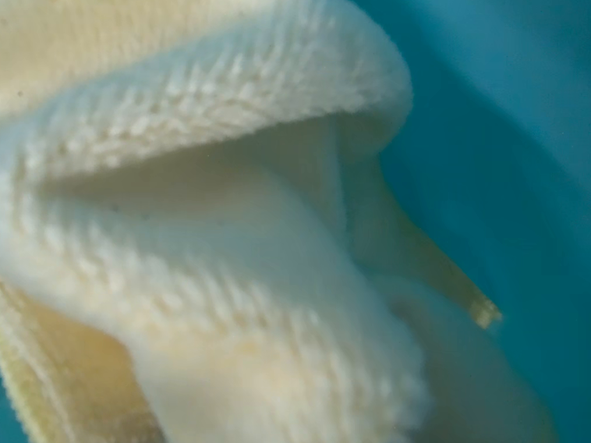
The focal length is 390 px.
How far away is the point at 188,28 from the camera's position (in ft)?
0.196

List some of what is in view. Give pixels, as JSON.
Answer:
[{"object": "pale yellow terry cloth", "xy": [168, 191]}]

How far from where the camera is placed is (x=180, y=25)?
6.0 cm

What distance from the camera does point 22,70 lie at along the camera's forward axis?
0.206 feet

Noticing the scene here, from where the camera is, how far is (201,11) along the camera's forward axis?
0.059 metres
